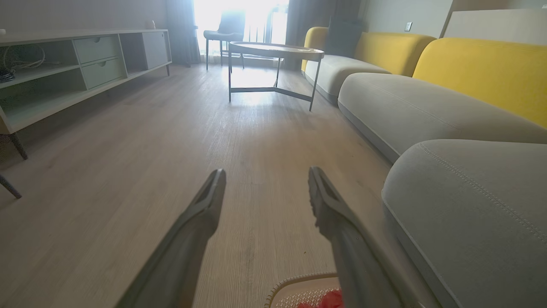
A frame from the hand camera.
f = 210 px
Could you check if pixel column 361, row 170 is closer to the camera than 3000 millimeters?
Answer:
yep
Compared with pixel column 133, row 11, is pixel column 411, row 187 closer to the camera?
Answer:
yep
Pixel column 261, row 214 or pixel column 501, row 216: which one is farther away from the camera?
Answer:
pixel column 261, row 214
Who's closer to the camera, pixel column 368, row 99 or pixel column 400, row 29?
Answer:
pixel column 368, row 99
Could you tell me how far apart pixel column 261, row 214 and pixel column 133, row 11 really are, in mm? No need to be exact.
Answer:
2714 millimeters
